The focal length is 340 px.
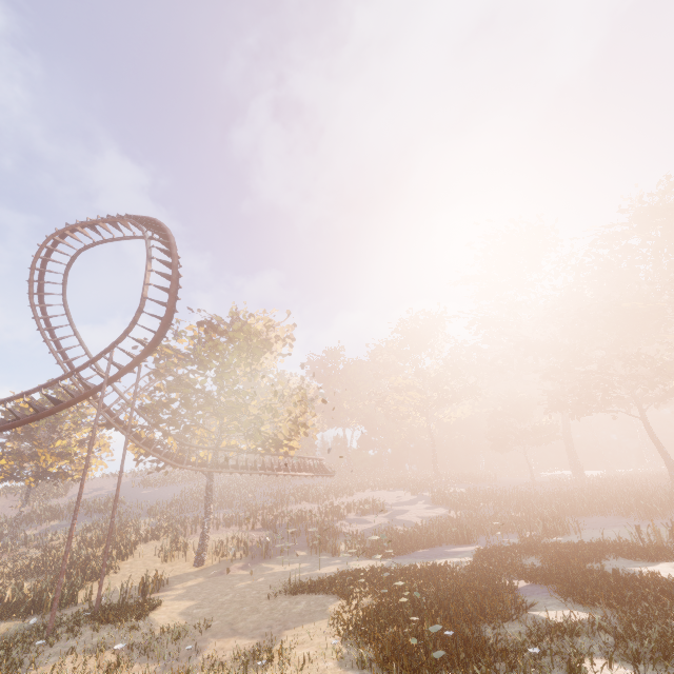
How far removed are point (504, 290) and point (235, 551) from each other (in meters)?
54.2

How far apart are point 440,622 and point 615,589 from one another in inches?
201

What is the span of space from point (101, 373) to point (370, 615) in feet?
55.6

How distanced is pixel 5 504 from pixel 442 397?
64278 millimetres

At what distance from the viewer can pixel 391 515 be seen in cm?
3406

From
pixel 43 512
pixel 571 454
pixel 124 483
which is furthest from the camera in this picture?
pixel 124 483

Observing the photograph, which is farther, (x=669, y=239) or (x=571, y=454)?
(x=571, y=454)

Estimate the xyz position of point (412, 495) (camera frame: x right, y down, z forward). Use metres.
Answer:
(9.58, 20.16, 42.88)

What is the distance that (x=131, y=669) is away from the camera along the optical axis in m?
10.1

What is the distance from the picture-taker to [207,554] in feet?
87.5

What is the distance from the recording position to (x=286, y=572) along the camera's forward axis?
20.3m

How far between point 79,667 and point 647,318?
4983 cm

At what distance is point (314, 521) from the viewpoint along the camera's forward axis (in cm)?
3098

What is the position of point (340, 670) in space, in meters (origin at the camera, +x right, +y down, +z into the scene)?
(0.08, 7.29, 7.37)

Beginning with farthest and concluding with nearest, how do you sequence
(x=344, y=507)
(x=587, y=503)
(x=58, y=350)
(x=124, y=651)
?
1. (x=344, y=507)
2. (x=587, y=503)
3. (x=58, y=350)
4. (x=124, y=651)

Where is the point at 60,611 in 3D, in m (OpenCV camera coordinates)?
(-12.82, 12.72, 15.62)

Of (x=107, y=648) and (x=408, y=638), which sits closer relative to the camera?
(x=408, y=638)

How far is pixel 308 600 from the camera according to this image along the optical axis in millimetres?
13656

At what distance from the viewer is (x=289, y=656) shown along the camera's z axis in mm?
8812

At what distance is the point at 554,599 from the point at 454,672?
21.5ft

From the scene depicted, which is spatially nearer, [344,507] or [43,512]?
[344,507]

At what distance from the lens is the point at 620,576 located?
11.6m

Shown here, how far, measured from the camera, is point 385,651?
738 cm
